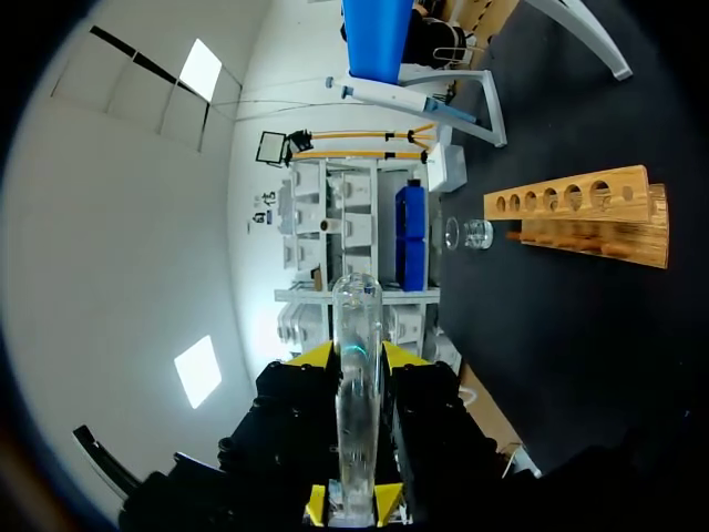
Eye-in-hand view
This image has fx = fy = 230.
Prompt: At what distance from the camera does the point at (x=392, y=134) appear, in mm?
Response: Approximately 1828 millimetres.

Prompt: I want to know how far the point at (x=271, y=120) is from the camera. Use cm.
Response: Approximately 226.1 centimetres.

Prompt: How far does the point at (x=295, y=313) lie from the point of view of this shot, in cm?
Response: Approximately 209.9 centimetres.

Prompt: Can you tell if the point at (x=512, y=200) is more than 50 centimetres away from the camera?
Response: No.

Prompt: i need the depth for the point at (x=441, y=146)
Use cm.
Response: Approximately 50.0 centimetres.

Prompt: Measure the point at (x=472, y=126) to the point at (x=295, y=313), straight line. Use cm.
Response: Approximately 208.3 centimetres.

